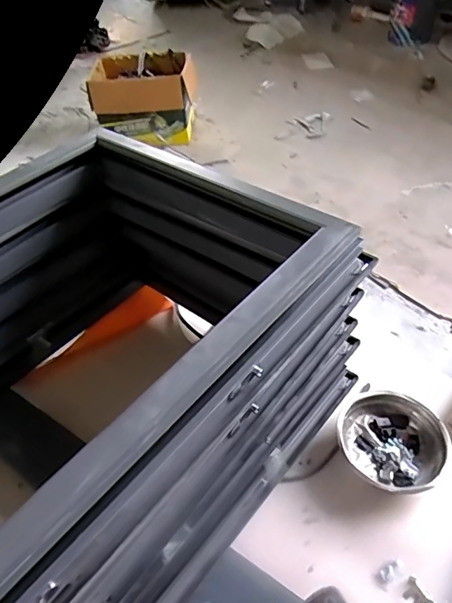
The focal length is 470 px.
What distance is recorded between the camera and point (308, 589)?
0.71 metres

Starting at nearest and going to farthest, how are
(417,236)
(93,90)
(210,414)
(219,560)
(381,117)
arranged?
(210,414) → (219,560) → (417,236) → (93,90) → (381,117)

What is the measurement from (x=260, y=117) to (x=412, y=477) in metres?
1.47

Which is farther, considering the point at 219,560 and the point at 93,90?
the point at 93,90

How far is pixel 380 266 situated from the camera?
1.22m

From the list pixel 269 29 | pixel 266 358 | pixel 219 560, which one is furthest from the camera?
pixel 269 29

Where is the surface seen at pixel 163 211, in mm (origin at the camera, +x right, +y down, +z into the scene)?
(-111, -158, 835)

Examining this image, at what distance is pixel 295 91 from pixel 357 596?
74.88 inches

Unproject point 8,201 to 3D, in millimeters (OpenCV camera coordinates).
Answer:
(-364, -167, 792)

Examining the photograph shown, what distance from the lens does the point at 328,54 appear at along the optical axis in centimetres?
229.4

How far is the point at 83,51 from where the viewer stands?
2.49 meters

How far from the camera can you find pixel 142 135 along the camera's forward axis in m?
1.70

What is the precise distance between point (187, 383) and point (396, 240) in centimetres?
98.1

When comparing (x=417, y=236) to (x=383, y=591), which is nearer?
(x=383, y=591)

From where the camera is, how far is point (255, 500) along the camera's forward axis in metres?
0.73

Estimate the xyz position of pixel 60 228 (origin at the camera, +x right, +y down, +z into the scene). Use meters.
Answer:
(-0.305, -0.134, 0.876)

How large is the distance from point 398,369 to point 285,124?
1.18 meters

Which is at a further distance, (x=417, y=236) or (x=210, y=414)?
(x=417, y=236)

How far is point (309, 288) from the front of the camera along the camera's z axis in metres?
0.58

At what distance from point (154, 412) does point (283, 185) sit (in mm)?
1271

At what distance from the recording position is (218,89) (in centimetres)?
207.6

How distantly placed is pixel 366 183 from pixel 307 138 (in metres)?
0.39

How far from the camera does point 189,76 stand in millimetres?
1729
